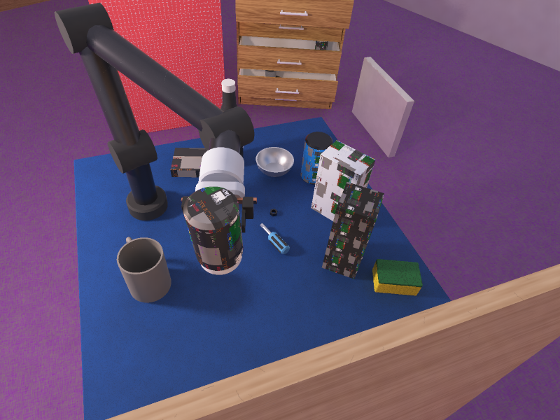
Question: How far off is the bowl at (274, 161) from the screwdriver at (276, 241)? Reply in plain English.
Answer: distance from the screwdriver at (276, 241) to the bowl at (274, 161) is roughly 27.7 centimeters

Question: Give the depth of the box at (351, 229) relative to the camera. Reply in plain English.
Answer: Measured from the camera, the box at (351, 229) is 72.3 centimeters away.

Question: Of the bowl at (274, 161) and the surface at (491, 222), which lies nearer to the camera? Reply in plain English.
Answer: Of the bowl at (274, 161) and the surface at (491, 222), the one in front from the camera's view is the bowl at (274, 161).

Question: How much farther off is the surface at (408, 132) than the screwdriver at (276, 241)? Reply in plain English.
Answer: The depth of the surface at (408, 132) exceeds that of the screwdriver at (276, 241) by 162.7 centimeters.

Question: Which of these two is further from the camera: the can at (313, 155), the surface at (89, 12)? Reply in plain English.
Answer: Depth comparison of the can at (313, 155) and the surface at (89, 12): the farther is the can at (313, 155).

Question: Determine whether the surface at (192, 158) is positioned farther from the camera than the surface at (355, 237). (yes/no)
Answer: yes

Question: Determine whether the surface at (17, 313) is positioned farther from the camera than the surface at (189, 135). (yes/no)
Answer: no

